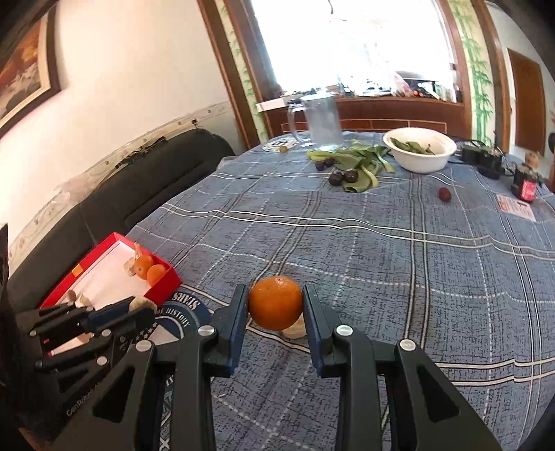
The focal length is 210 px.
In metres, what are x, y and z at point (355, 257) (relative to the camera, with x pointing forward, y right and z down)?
(0.213, 0.085, 0.025)

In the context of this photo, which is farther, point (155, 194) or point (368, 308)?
point (155, 194)

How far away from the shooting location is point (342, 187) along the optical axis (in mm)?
337

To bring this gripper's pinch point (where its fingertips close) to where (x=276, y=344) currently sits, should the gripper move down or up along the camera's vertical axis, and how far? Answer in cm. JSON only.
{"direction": "down", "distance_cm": 5.5}

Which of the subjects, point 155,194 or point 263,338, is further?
point 155,194

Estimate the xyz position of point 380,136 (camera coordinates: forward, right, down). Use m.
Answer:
(0.488, 0.286, -0.267)

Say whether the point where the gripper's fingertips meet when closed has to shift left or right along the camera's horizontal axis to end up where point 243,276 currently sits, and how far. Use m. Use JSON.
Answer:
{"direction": "left", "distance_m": 0.036}

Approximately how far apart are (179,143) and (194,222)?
1.01 meters

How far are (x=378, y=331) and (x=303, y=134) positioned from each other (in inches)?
25.22

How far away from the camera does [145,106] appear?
1016mm

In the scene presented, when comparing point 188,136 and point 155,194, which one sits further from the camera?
point 188,136

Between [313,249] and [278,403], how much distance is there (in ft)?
0.55

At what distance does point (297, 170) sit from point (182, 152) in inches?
38.51

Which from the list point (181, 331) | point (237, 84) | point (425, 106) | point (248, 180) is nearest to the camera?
point (181, 331)

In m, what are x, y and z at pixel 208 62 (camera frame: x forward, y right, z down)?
(1.193, -0.517, -1.331)

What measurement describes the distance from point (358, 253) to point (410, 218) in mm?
96

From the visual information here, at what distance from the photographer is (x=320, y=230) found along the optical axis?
263 mm

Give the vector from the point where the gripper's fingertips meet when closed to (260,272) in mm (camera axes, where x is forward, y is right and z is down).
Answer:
(103, -17, 5)

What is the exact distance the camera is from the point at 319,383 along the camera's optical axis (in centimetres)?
12.5

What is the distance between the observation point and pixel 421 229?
215mm

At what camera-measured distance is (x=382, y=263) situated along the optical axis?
19.5cm

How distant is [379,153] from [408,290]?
0.34 meters

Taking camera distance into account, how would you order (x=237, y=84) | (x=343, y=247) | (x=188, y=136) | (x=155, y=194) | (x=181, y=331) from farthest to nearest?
(x=237, y=84) > (x=188, y=136) > (x=155, y=194) > (x=343, y=247) > (x=181, y=331)

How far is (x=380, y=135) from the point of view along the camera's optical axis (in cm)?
49.5

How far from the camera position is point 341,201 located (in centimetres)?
30.0

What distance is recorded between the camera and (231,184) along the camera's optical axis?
1.553 ft

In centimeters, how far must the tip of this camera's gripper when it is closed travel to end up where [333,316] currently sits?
4.7
